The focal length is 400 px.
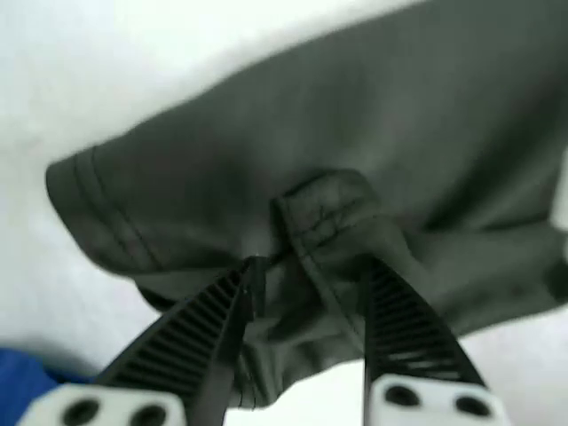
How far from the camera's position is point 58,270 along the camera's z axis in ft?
0.508

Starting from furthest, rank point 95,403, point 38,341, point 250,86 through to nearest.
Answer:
1. point 38,341
2. point 250,86
3. point 95,403

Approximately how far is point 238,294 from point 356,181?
0.053 m

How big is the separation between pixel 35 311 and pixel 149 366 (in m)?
0.108

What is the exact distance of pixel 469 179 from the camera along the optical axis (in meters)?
0.133

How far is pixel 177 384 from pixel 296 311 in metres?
0.075

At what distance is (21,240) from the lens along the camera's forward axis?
5.88 inches

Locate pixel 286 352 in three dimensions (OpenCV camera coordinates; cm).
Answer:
(0.5, 5.7, 15.9)

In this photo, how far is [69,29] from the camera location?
118mm

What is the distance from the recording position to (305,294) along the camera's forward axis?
0.483ft

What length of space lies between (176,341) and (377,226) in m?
0.074

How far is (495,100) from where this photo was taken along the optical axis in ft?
0.403

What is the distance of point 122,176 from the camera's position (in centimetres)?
13.2

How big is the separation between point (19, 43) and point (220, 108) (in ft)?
0.204

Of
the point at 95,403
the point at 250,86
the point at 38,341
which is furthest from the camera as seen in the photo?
the point at 38,341

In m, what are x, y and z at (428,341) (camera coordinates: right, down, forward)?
(0.034, 0.029, 0.089)

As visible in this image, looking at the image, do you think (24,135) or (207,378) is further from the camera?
(24,135)

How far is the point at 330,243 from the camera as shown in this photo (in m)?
0.135

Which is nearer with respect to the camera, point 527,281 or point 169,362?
point 169,362

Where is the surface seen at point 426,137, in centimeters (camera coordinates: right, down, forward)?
(4.8, -2.2, 12.6)

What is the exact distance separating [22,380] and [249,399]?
0.310 ft

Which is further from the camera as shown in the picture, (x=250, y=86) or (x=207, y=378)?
(x=250, y=86)

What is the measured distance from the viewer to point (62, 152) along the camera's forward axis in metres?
0.135
